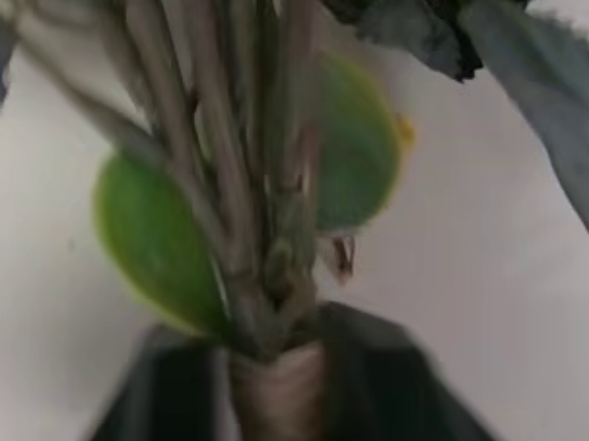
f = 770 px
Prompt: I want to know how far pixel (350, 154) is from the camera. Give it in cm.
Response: I'd say 9.9cm.

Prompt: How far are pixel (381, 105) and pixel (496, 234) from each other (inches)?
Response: Best guess: 1.1in.

